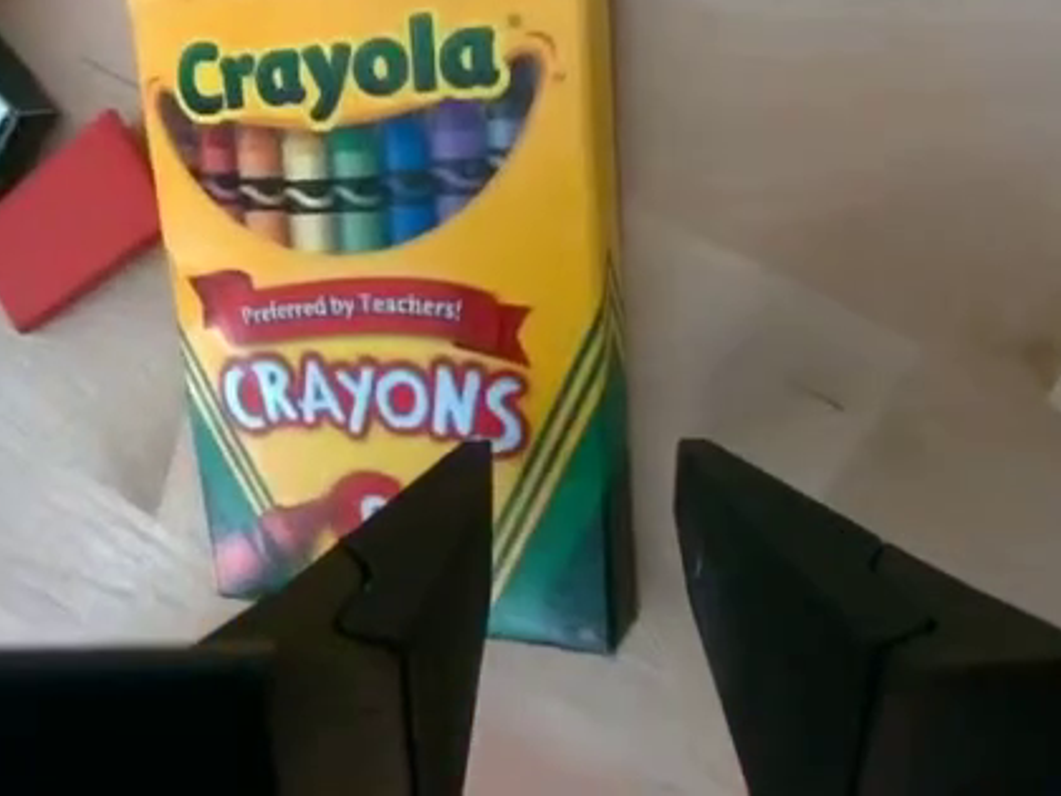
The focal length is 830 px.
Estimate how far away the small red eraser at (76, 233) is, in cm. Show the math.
Real span: about 2.1 cm
Edge pixels: (31, 174), (107, 275)
Span in the image = sqrt((107 - 31)^2 + (275 - 174)^2) = 126 px
Distance from the camera = focal length * real span / span in the image = 830 * 2.1 / 126 = 13.8 cm
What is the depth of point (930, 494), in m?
0.109
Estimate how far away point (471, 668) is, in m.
0.085
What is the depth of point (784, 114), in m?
0.104
